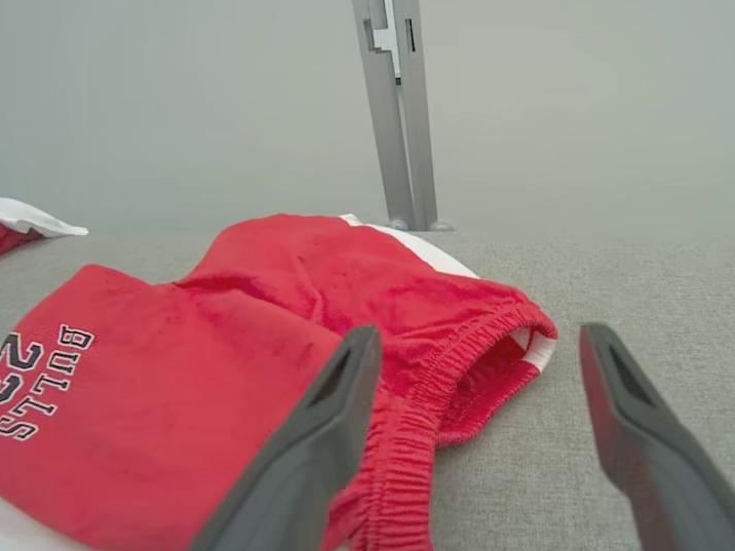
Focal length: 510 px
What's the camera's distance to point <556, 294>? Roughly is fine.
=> 0.31 metres
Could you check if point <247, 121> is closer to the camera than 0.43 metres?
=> Nope
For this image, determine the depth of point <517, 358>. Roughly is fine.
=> 0.24 metres
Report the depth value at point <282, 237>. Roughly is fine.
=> 0.37 metres
